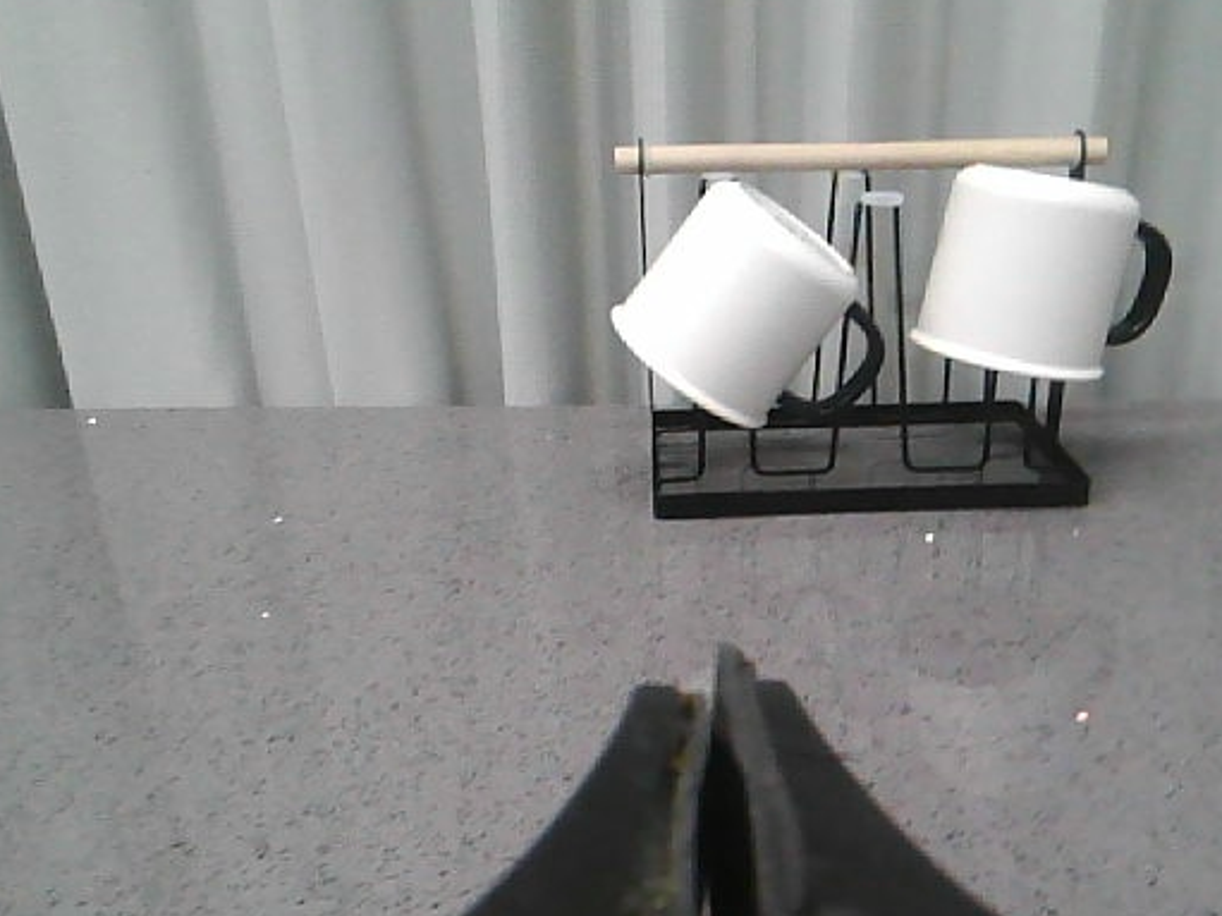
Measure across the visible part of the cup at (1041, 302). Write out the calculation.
Physical size ≈ 8.6 cm
Opposite edges: (1022, 371), (1076, 180)
Apparent size = √((1076 - 1022)² + (371 - 180)²) = 198 px
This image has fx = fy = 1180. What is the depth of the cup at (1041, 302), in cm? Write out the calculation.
Depth = focal length · physical size / apparent size = 1180 · 8.6 / 198 = 51.3 cm
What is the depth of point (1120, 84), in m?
0.699
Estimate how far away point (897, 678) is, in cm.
47.0
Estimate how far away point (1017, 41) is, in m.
0.690
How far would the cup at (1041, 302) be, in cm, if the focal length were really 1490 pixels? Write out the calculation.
Depth = focal length · physical size / apparent size = 1490 · 8.6 / 198 = 64.7 cm
